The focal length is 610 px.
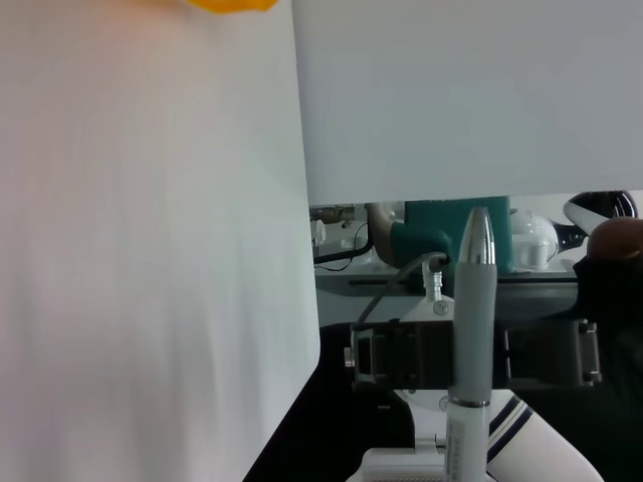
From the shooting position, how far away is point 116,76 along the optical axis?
37.3 cm

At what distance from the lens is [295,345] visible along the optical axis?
70.3cm

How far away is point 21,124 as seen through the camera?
11.61 inches

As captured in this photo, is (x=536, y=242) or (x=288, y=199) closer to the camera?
(x=288, y=199)

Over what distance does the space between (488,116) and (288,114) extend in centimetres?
23.4

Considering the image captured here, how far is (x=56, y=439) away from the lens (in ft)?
1.02

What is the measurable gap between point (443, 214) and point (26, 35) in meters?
1.55

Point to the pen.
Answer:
(472,332)

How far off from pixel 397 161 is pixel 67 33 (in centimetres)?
48.9

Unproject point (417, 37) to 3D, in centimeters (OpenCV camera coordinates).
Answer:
(12.0, -24.1, 72.0)

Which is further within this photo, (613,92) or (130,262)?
(613,92)

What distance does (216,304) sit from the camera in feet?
1.64

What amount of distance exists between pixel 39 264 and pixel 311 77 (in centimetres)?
52.5

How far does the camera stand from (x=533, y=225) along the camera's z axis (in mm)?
1941

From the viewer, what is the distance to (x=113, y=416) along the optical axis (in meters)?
0.36

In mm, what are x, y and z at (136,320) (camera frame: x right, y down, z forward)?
(-112, 49, 385)

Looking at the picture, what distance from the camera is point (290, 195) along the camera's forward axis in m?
0.70

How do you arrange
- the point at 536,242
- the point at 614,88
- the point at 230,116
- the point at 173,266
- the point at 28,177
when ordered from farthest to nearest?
the point at 536,242, the point at 614,88, the point at 230,116, the point at 173,266, the point at 28,177
